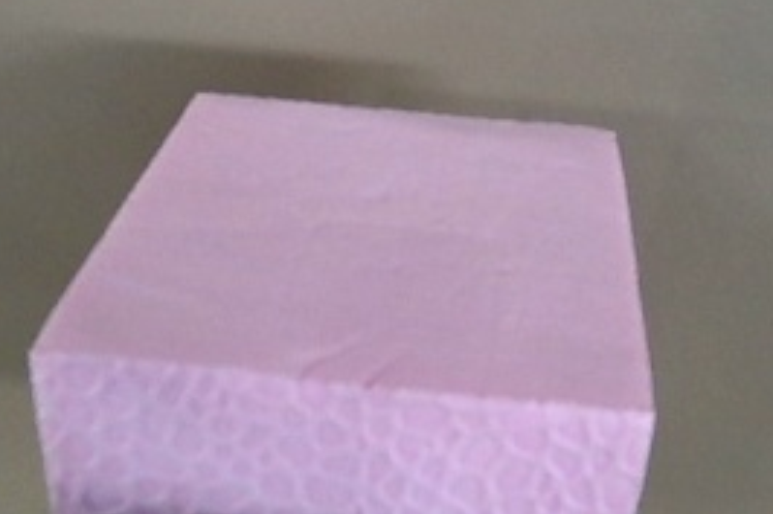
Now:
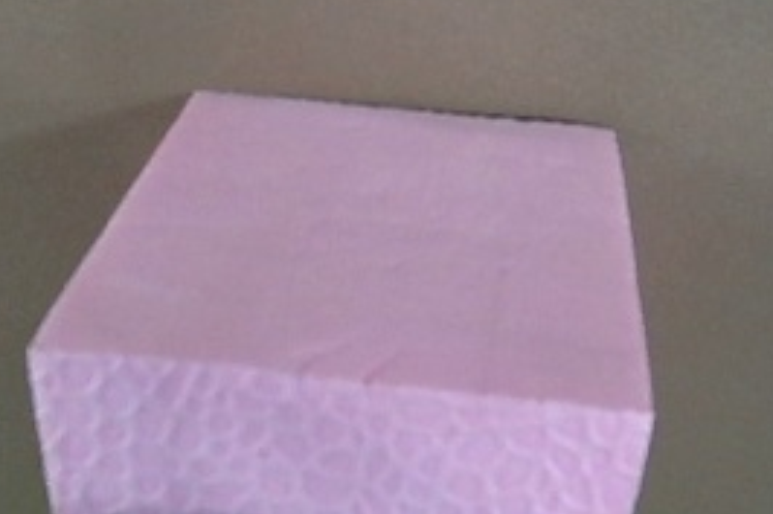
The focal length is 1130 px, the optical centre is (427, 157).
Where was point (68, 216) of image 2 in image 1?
hidden
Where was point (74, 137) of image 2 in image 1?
hidden
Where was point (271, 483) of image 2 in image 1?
moved
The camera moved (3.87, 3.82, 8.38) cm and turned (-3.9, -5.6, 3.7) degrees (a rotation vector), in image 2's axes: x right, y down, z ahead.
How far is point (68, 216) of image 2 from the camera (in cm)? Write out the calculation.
In image 1: hidden, so can't triangulate
Estimated depth ≈ 16.5 cm
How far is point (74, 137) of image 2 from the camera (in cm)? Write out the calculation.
In image 1: hidden, so can't triangulate
Estimated depth ≈ 15.9 cm
